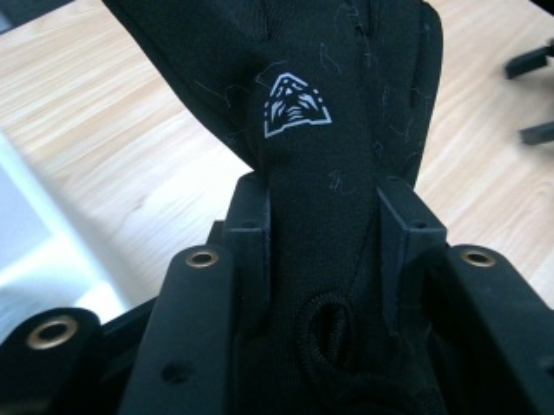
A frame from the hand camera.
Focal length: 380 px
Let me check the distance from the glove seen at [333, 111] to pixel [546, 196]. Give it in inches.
13.9in

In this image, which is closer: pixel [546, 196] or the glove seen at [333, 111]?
The glove seen at [333, 111]

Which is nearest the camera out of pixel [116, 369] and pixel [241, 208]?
Pixel [116, 369]

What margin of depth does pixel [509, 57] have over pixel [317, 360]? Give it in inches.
13.7in

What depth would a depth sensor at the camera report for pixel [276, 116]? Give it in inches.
4.1in

